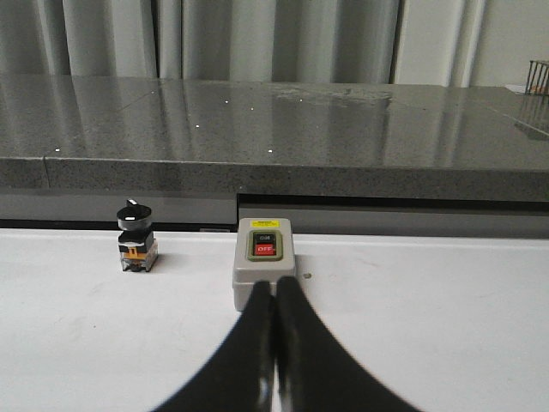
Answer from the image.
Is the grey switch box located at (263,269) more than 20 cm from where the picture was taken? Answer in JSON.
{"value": true}
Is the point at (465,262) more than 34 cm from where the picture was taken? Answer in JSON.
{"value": true}
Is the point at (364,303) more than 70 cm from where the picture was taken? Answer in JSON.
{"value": false}
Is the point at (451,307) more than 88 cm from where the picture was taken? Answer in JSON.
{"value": false}
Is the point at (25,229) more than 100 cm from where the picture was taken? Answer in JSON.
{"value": false}
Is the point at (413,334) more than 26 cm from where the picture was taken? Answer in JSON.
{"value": true}
